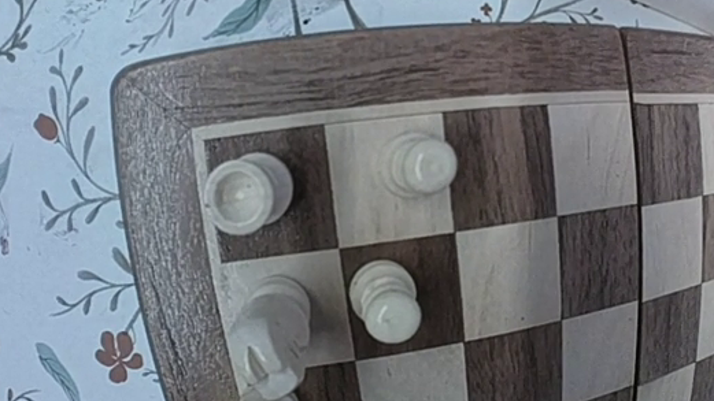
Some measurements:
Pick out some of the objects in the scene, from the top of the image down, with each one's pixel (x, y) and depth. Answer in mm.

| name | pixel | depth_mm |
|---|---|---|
| white chess piece | [413, 164] | 90 |
| white chess piece | [243, 196] | 80 |
| white chess piece | [383, 294] | 93 |
| white chess piece | [267, 341] | 77 |

